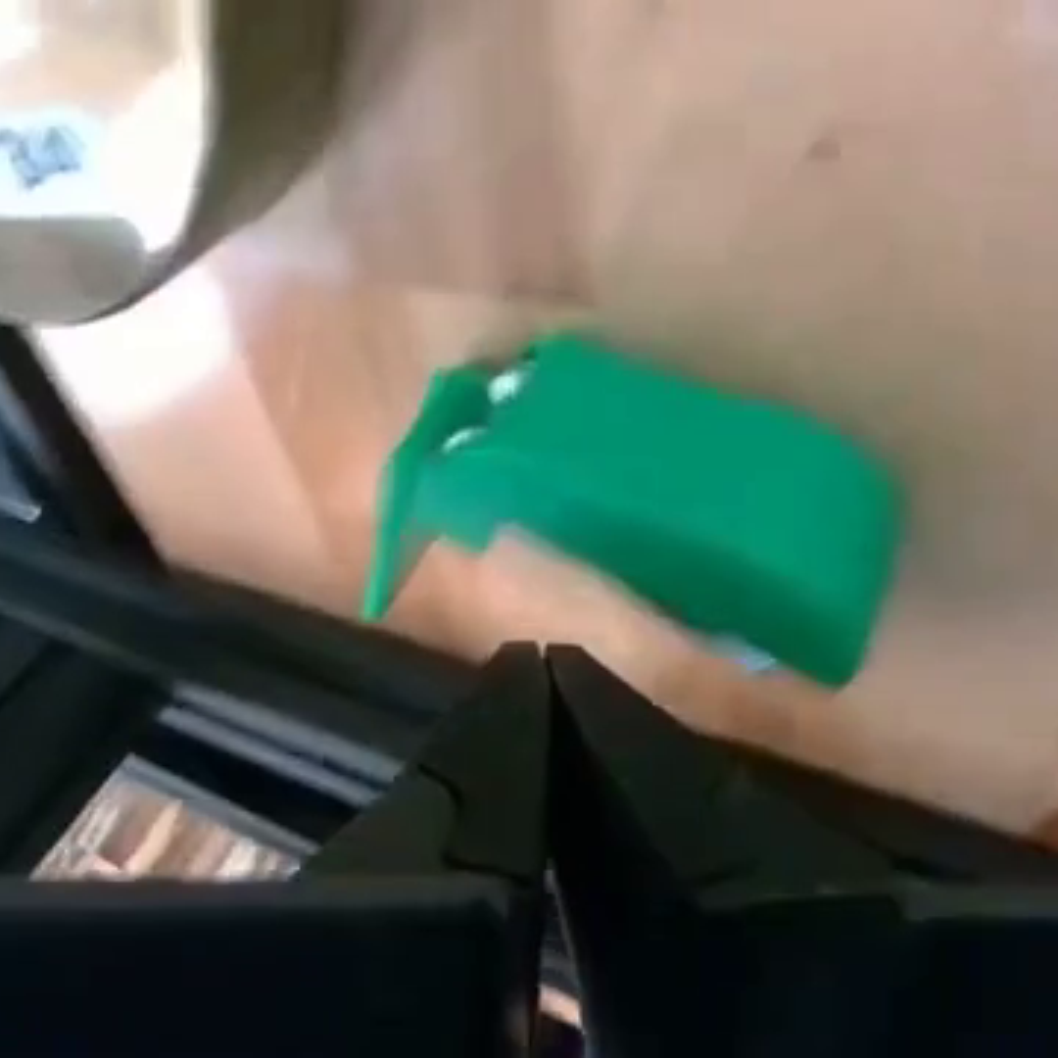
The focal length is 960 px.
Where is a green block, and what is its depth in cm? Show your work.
Location: (656, 530)
Edges: (385, 464), (896, 539)
Size in the image = sqrt((896 - 385)^2 + (539 - 464)^2) = 516 px
Physical size: about 4.6 cm
Distance = focal length * physical size / size in the image = 960 * 4.6 / 516 = 8.6 cm
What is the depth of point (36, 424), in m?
0.150
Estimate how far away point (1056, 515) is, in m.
0.076
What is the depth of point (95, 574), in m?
0.166
